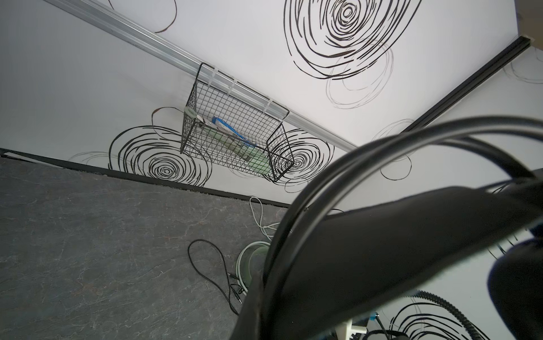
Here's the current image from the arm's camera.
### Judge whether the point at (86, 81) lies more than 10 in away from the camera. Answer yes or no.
yes

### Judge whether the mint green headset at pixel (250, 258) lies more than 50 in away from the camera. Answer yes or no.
no

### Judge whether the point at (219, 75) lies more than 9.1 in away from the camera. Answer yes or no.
yes

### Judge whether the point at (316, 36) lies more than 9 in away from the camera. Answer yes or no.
yes

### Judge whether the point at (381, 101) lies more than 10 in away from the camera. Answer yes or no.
yes

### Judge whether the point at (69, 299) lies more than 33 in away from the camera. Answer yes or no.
no

